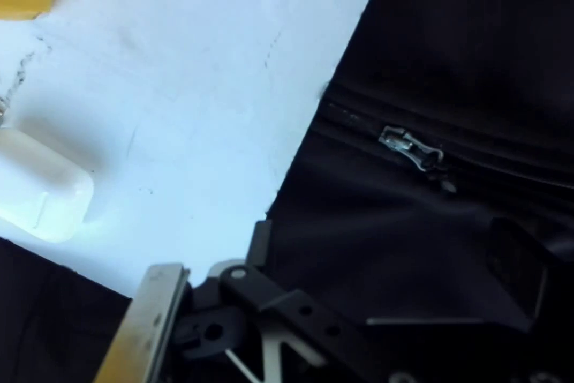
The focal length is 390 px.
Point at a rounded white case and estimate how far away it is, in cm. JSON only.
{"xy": [35, 184], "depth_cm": 17.6}
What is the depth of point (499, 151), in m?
0.171
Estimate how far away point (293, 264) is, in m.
0.206
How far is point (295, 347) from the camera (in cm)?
8.7
